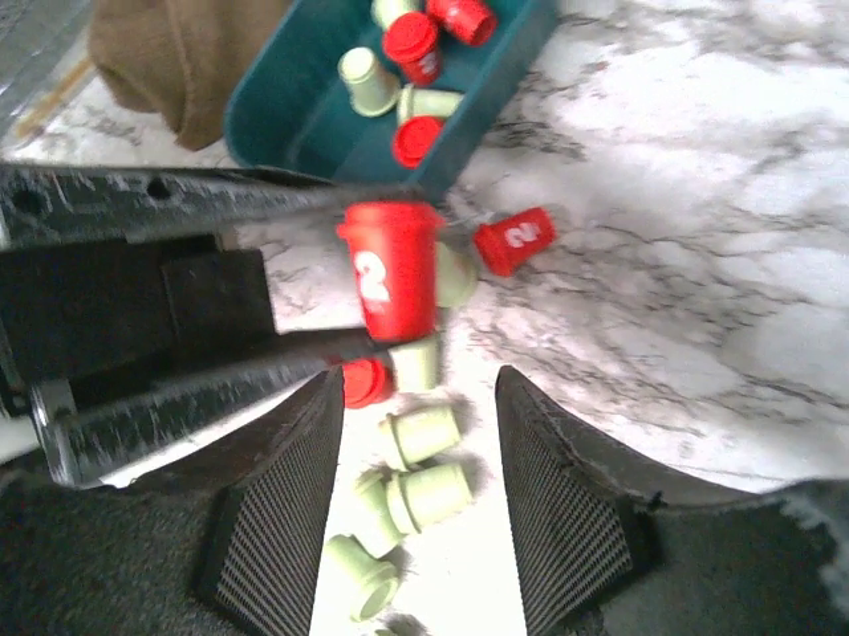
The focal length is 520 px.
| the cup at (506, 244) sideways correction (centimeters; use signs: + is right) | +5.1 |
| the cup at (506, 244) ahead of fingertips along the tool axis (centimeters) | 14.8 |
